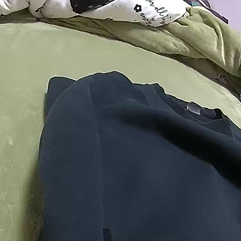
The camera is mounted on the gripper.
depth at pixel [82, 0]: 591 millimeters.
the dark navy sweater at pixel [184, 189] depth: 192 millimeters.
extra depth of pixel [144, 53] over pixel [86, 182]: 535 millimeters.
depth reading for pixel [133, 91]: 307 millimeters.
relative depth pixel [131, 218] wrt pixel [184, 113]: -205 millimeters.
